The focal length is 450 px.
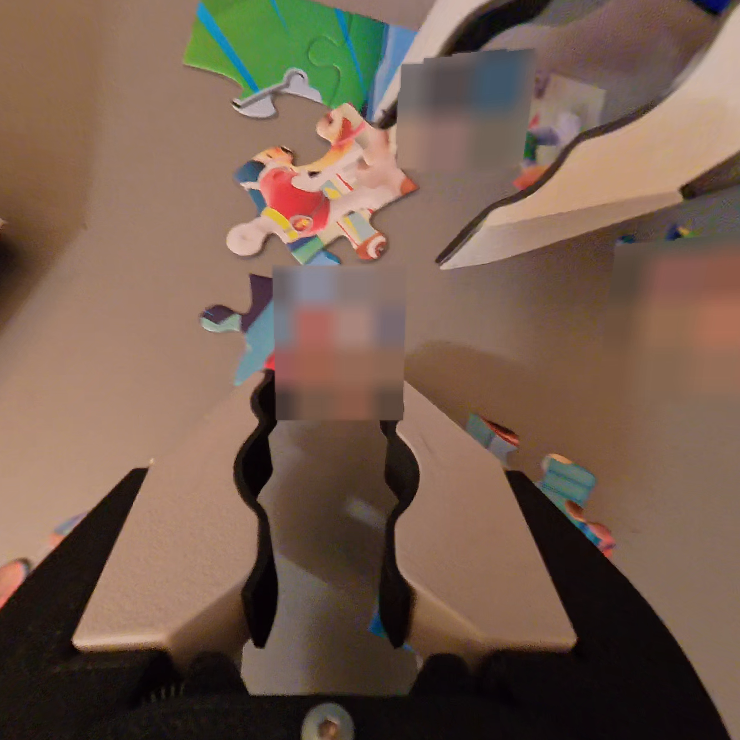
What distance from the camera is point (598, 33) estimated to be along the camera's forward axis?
22.9cm

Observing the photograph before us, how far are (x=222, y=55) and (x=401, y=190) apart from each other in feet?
0.290

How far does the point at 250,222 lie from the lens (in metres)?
0.177

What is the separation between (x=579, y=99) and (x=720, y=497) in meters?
0.177

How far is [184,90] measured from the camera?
0.185 m

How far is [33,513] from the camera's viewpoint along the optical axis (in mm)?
137

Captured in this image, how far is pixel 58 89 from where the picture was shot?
0.575 feet

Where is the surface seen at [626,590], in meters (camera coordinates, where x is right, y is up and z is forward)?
(0.040, -0.035, 0.070)

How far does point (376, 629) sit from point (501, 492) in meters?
0.093

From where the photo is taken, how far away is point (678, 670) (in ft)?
0.192

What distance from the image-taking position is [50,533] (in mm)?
136

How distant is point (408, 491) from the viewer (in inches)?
3.89

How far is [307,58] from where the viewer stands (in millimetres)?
199

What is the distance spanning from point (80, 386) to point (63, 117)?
102 mm

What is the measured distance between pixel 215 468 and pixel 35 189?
0.144m

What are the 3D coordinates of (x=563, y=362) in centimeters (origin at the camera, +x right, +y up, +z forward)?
(7.6, 0.1, 18.7)

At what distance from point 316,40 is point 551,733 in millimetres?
235

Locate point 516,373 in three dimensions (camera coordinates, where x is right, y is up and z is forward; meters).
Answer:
(0.057, -0.004, 0.182)
